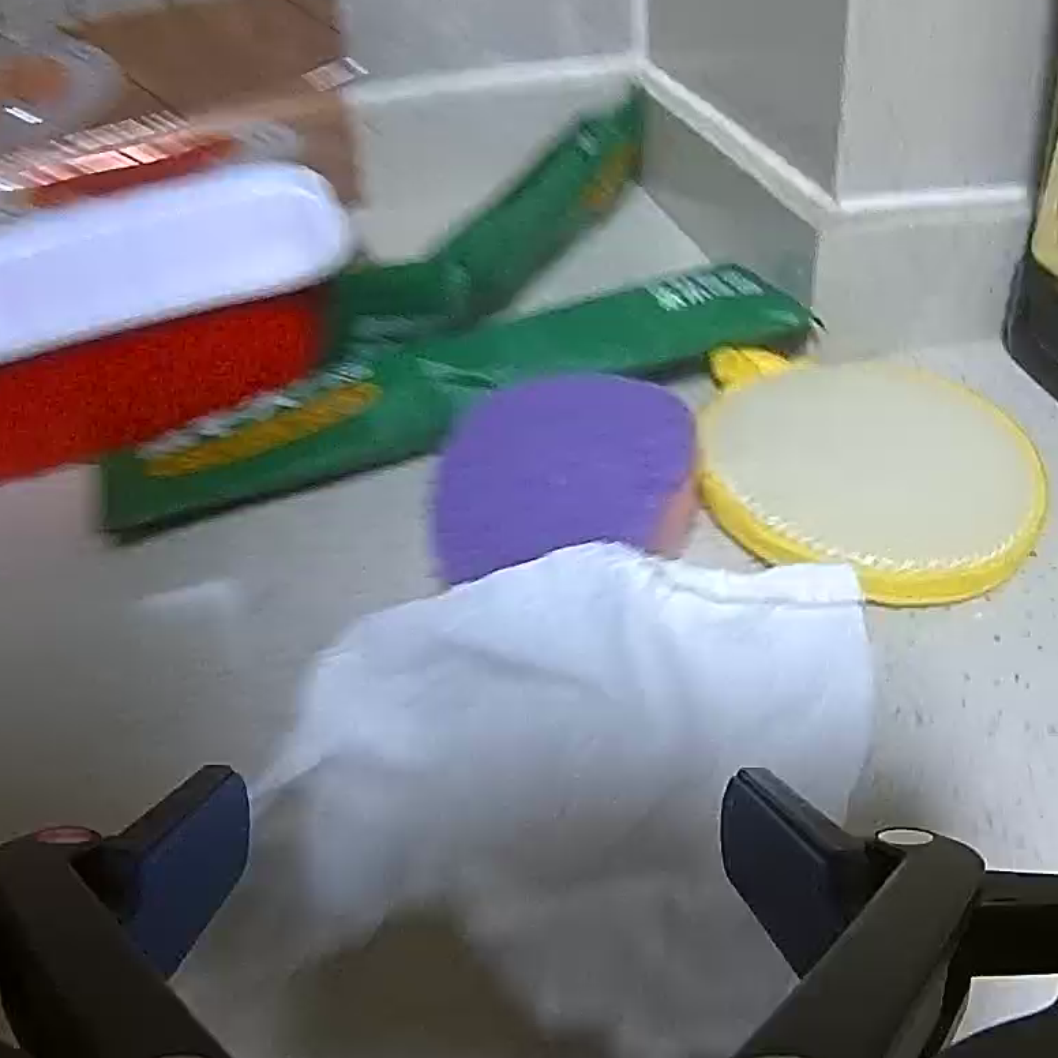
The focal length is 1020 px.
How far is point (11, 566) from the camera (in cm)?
30.2
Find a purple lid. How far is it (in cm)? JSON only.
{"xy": [556, 460], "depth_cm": 27.2}
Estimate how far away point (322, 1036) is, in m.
0.19
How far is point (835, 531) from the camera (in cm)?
26.9
